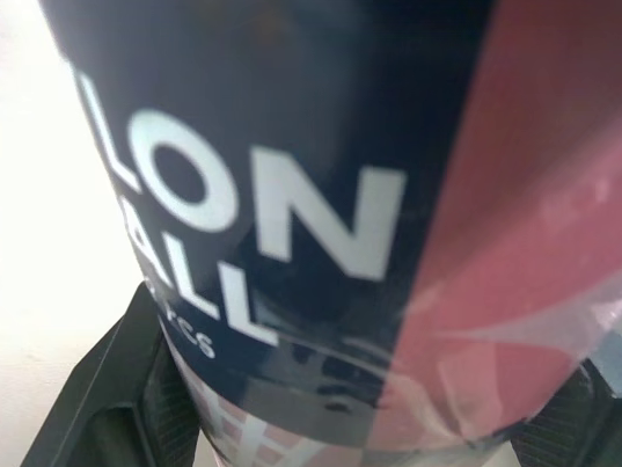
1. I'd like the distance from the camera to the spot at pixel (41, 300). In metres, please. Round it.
0.12 m.
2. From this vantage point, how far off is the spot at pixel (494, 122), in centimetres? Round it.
4 cm.
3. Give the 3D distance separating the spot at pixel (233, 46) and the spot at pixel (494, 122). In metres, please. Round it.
0.02 m.
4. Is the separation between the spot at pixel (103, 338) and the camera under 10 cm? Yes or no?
Yes.
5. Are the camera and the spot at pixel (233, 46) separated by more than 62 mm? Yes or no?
No.
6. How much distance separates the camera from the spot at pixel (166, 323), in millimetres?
57 mm.
